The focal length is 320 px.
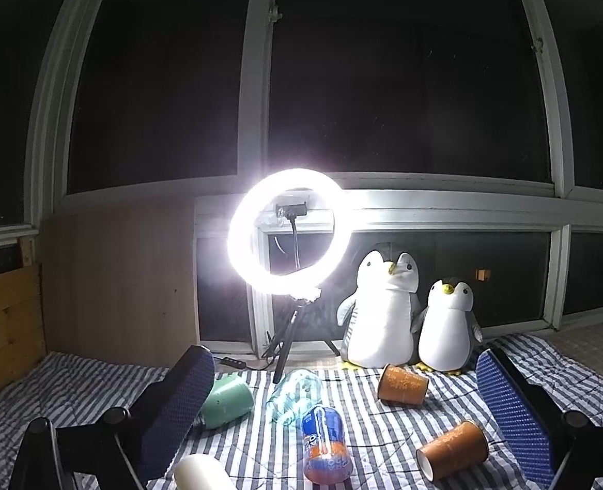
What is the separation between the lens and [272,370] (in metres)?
0.71

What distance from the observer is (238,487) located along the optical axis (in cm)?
33.8

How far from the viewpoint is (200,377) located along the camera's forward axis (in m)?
0.10

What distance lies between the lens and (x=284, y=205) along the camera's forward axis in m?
0.69

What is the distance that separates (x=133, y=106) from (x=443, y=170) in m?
0.87

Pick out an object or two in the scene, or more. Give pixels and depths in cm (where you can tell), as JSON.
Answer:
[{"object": "orange soda bottle", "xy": [325, 442], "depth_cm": 36.3}, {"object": "clear bottle", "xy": [294, 394]}, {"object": "tripod", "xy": [293, 322], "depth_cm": 69.5}]

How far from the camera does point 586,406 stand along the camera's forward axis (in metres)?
0.32

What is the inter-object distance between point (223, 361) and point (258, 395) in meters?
0.20

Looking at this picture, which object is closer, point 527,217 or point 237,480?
point 237,480

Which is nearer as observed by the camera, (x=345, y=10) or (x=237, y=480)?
(x=237, y=480)

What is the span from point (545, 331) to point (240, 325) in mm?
914

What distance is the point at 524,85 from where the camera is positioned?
2.354 ft

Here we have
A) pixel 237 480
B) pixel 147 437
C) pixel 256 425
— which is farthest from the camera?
pixel 256 425

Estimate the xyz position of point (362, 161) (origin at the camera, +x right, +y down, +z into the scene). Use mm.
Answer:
(149, -208, 765)

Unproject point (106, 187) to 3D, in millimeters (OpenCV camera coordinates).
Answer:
(-554, -164, 771)

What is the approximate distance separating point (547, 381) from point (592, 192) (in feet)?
2.22

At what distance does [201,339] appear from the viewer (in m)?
0.84

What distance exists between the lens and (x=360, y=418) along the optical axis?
489 millimetres
